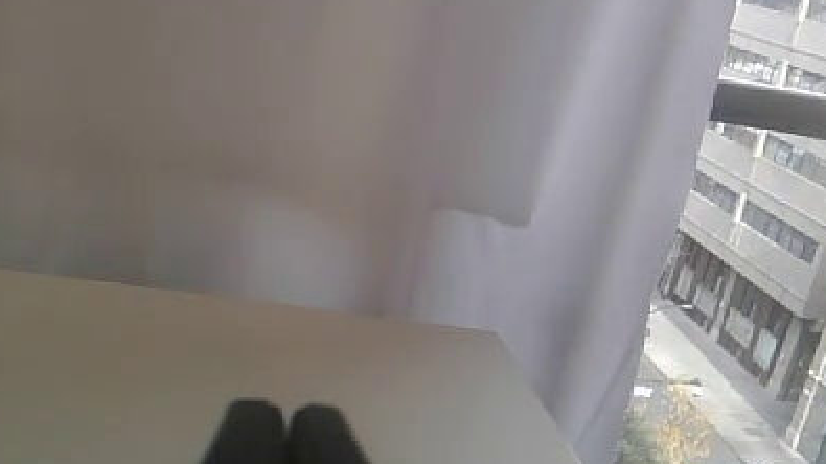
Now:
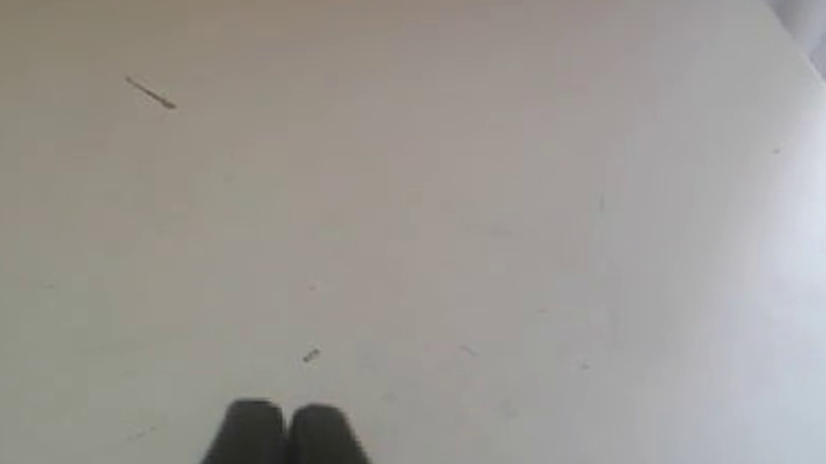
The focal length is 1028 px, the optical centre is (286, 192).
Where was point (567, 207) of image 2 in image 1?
out of view
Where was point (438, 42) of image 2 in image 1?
hidden
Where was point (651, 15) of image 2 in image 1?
[435, 402]
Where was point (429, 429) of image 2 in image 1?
out of view
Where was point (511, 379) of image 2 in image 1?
out of view
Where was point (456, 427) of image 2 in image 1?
out of view
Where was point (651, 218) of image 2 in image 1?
out of view
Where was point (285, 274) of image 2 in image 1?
out of view
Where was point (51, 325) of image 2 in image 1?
out of view
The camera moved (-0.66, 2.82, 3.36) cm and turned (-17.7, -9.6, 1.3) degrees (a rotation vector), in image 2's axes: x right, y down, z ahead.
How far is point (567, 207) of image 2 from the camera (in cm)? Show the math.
Same point in image 1: out of view, so can't triangulate
Depth by eye ≈ 41.1 cm
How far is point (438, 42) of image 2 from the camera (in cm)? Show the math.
Same point in image 1: hidden, so can't triangulate
Depth by eye ≈ 52.2 cm
